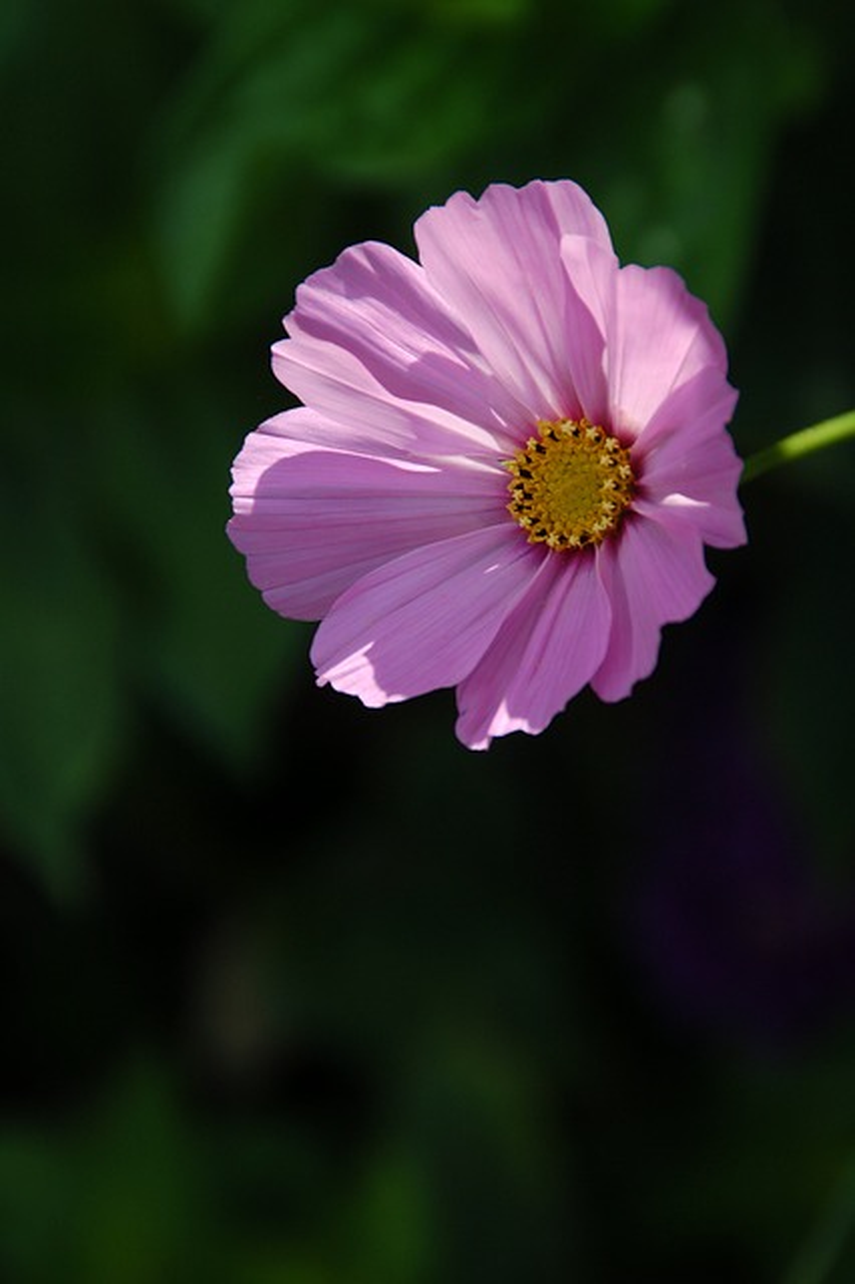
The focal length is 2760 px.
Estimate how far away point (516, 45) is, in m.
0.407
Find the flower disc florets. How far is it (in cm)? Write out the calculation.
Location: (571, 484)
Edges: (544, 542), (595, 424)
Size in the image = sqrt((595 - 544)^2 + (542 - 424)^2) = 129 px
Actual size ≈ 1.4 cm
Distance = focal length * actual size / size in the image = 2760 * 1.4 / 129 = 30.0 cm
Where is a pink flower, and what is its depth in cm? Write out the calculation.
Location: (490, 464)
Edges: (406, 697), (583, 191)
Size in the image = sqrt((583 - 406)^2 + (697 - 191)^2) = 536 px
Actual size ≈ 5.8 cm
Distance = focal length * actual size / size in the image = 2760 * 5.8 / 536 = 29.9 cm
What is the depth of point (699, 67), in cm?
40.7
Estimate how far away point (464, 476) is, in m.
0.316
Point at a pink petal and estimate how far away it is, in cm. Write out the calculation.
Location: (344, 514)
Edges: (229, 526), (506, 496)
Size in the image = sqrt((506 - 229)^2 + (526 - 496)^2) = 279 px
Actual size ≈ 3.1 cm
Distance = focal length * actual size / size in the image = 2760 * 3.1 / 279 = 30.7 cm
